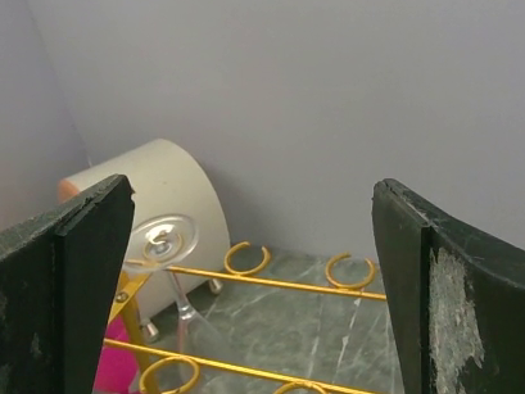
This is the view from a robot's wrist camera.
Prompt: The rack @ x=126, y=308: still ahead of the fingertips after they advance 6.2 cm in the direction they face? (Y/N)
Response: N.

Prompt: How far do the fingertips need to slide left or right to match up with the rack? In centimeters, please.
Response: 10.2 left

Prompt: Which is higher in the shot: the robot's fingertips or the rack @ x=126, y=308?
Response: The robot's fingertips.

